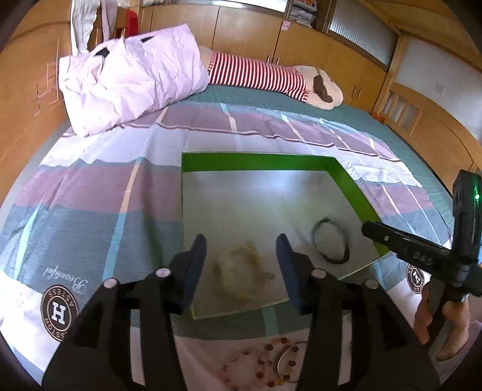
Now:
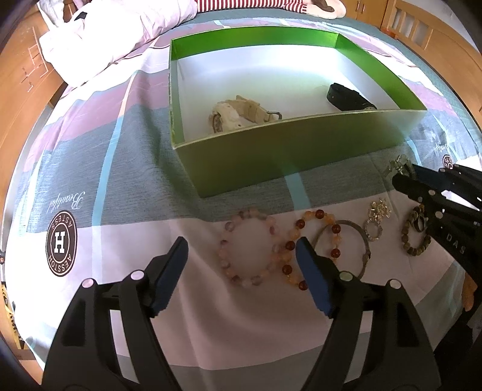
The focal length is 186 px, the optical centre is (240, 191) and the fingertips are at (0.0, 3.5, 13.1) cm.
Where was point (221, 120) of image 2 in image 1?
[221, 274]
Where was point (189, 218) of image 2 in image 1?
[191, 338]
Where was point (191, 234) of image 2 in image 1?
[193, 349]
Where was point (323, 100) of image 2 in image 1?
[309, 238]
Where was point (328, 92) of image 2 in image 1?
[315, 229]
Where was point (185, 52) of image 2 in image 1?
[193, 166]
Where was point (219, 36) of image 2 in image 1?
[227, 158]
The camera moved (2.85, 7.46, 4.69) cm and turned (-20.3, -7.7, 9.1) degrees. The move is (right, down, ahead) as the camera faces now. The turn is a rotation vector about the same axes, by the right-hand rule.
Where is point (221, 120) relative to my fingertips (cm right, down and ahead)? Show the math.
Match in image 1: (221, 274)
Lens distortion: too large to triangulate
Depth by eye ≈ 14.3 cm
Right of the camera ≈ -1.6 cm
Down from the camera ≈ -5.8 cm
From the fingertips = (right, down, depth) - fingertips = (-1.6, -5.8, 14.3) - (0.0, 3.5, 13.1) = (-1.6, -9.3, 1.2) cm
Between the fingers? no
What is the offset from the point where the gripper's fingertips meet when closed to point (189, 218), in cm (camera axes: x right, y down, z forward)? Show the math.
Match in image 1: (191, 338)
Lens distortion: too large to triangulate
Depth by eye ≈ 13.7 cm
Right of the camera = (x - centre x) × depth / focal length = (189 - 240) × 13.7 / 186 = -3.8 cm
Down from the camera = (y - centre y) × depth / focal length = (218 - 191) × 13.7 / 186 = 2.0 cm
From the fingertips = (right, down, depth) - fingertips = (-3.8, 2.0, 13.7) - (0.0, 3.5, 13.1) = (-3.8, -1.5, 0.6) cm
Between the fingers? maybe
